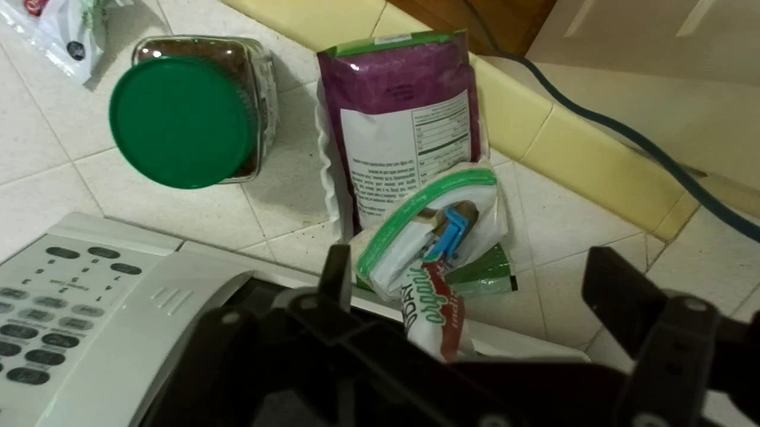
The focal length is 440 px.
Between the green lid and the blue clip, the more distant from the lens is the blue clip.
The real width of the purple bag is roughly 103 millimetres.
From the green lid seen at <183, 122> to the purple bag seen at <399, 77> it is 129 millimetres.
